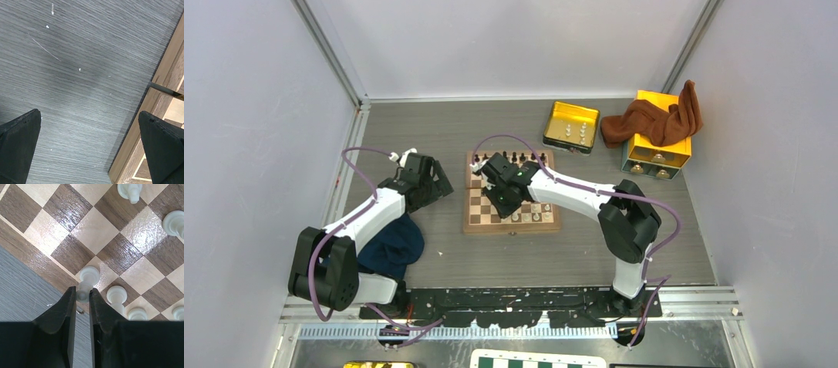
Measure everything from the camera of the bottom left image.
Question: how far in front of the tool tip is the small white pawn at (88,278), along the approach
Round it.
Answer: 2 cm more.

